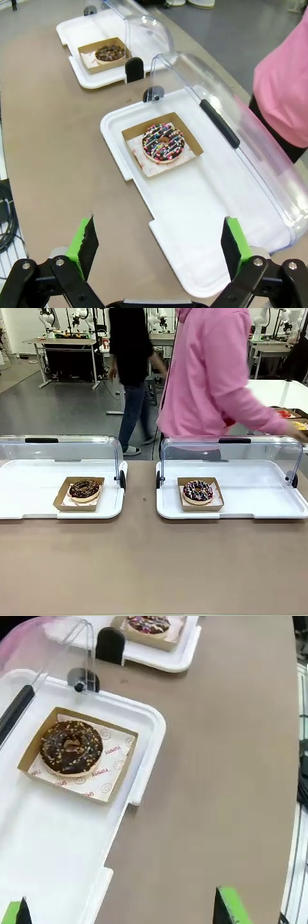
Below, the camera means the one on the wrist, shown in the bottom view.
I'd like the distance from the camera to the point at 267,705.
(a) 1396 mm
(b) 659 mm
(b) 659 mm
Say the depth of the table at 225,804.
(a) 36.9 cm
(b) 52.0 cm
(b) 52.0 cm
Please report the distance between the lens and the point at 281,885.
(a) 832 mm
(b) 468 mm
(b) 468 mm
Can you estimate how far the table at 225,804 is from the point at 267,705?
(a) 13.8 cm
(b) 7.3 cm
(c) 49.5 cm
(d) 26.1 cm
(d) 26.1 cm
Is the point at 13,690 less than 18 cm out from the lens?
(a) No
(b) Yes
(a) No
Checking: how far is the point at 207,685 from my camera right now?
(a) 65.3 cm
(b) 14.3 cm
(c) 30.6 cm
(a) 65.3 cm
